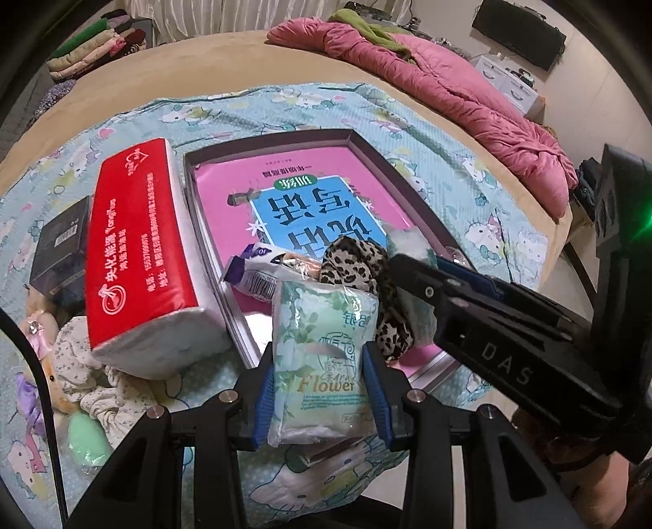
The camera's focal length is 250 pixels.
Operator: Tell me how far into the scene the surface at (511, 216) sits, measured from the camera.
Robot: 347 mm
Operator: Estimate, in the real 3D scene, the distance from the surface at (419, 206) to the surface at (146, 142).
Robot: 287 mm
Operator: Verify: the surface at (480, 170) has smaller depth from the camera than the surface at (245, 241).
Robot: no
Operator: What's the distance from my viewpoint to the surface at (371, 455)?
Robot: 166 mm
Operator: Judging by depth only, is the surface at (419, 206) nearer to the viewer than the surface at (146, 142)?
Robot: no
